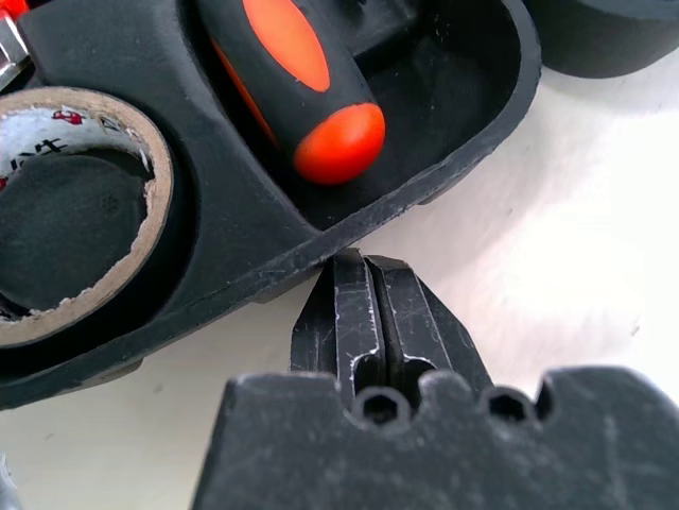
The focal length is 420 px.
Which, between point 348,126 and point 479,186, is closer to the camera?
point 348,126

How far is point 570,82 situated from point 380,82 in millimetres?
55

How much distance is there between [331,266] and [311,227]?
0.039 ft

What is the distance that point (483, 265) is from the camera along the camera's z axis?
0.362ft

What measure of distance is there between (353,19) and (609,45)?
0.068m

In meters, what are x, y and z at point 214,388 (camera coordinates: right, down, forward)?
(-0.030, 0.033, 0.104)

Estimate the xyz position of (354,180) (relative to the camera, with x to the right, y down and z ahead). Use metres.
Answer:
(0.005, -0.021, 0.114)

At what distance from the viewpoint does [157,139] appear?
0.277 ft

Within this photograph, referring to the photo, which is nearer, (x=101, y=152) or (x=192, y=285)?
(x=192, y=285)

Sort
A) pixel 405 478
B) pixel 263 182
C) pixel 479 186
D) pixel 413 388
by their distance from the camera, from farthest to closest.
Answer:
1. pixel 479 186
2. pixel 263 182
3. pixel 413 388
4. pixel 405 478

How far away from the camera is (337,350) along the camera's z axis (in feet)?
0.212

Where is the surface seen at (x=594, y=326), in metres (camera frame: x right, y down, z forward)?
(0.065, 0.018, 0.105)

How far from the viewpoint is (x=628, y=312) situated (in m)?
0.105

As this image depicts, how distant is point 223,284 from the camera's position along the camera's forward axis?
0.078m

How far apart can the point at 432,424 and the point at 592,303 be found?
80 millimetres

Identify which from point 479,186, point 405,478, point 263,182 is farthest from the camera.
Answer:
point 479,186

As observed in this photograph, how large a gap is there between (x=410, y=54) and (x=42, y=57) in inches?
3.63

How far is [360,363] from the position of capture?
62 mm

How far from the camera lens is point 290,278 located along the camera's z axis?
76 mm

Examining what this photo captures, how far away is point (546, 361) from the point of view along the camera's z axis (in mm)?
104

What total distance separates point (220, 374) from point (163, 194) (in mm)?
48

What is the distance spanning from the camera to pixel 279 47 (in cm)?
9.1
